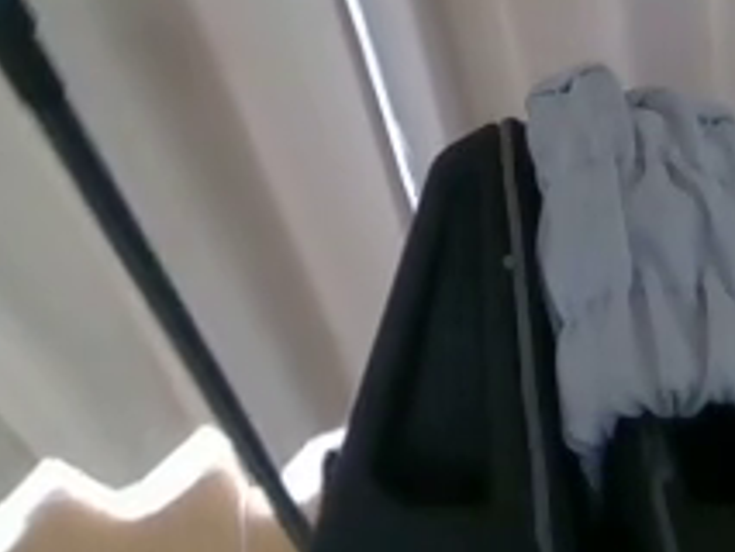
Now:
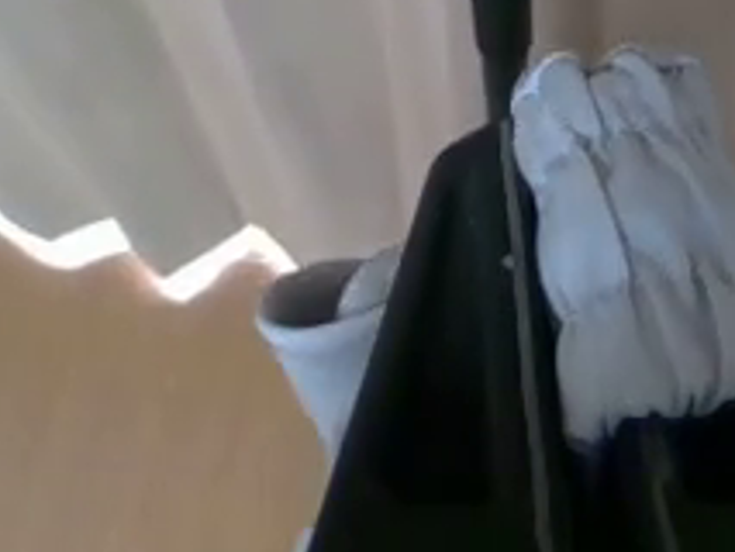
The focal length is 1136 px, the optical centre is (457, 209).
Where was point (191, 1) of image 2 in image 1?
out of view
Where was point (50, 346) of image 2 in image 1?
out of view
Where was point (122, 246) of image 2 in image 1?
out of view
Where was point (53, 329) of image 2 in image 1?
out of view
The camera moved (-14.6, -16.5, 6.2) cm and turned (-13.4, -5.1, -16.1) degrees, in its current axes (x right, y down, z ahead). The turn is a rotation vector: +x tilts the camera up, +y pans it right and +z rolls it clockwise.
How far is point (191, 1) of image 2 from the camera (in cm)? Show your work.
Same point in image 1: out of view, so can't triangulate
Estimated depth ≈ 87.7 cm
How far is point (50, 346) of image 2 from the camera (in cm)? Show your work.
Same point in image 1: out of view, so can't triangulate
Estimated depth ≈ 134.3 cm
